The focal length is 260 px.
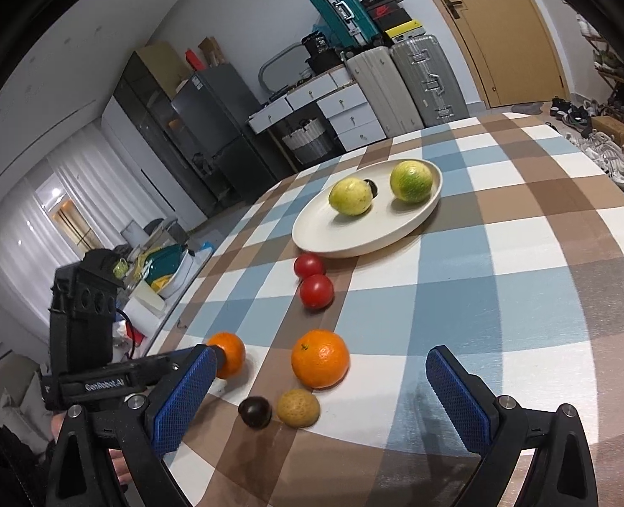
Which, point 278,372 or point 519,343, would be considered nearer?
point 519,343

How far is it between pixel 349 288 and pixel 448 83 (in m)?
1.782

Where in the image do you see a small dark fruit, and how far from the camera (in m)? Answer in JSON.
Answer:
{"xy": [254, 412], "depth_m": 0.164}

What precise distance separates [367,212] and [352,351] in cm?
19.1

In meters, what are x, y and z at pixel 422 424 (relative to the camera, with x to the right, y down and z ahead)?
(0.065, 0.100, 0.117)

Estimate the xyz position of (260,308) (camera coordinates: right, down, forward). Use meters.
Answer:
(-0.061, 0.064, 0.291)

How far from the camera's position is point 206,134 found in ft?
7.312

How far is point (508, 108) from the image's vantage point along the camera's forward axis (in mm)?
1422

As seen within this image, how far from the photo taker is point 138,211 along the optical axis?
121.19 inches

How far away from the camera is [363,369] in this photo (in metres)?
0.168

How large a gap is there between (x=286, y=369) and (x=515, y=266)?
211 millimetres

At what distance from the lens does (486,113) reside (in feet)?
5.028

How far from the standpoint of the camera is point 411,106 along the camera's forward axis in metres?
1.507

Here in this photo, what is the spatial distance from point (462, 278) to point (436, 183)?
0.139 m

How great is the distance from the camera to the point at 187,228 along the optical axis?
353.1cm

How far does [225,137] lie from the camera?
2.188m

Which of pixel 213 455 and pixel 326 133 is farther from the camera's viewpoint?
pixel 326 133

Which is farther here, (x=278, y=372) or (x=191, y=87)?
(x=191, y=87)
